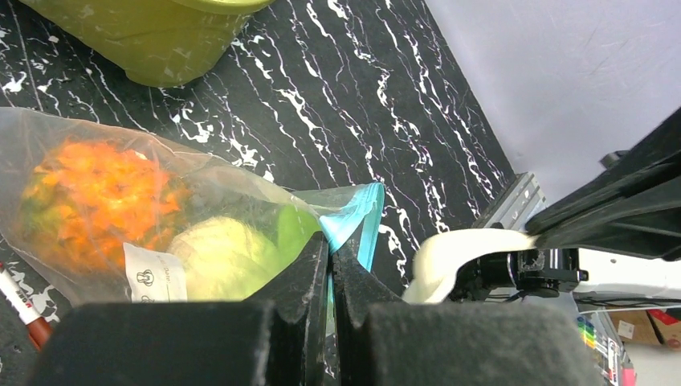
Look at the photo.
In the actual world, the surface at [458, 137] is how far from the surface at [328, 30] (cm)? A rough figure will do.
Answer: 30
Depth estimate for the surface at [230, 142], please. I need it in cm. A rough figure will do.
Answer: 38
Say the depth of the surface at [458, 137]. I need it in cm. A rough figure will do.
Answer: 62
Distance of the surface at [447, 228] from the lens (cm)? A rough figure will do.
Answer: 55
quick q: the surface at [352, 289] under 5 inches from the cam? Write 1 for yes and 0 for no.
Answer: 1
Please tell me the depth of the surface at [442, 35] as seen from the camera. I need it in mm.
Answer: 666
